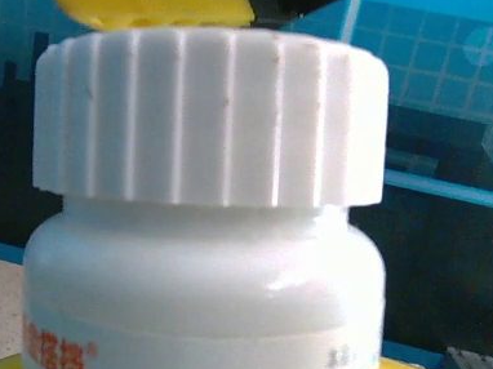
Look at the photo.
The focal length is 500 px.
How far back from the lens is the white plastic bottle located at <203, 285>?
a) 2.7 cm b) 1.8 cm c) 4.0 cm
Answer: c
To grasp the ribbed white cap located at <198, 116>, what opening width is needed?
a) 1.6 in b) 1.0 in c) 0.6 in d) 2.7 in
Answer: c
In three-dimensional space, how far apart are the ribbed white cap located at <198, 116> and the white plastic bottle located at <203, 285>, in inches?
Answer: 0.5 in
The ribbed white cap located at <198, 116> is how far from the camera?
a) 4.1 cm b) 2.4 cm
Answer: a
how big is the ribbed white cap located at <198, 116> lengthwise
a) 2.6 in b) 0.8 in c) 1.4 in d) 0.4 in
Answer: c
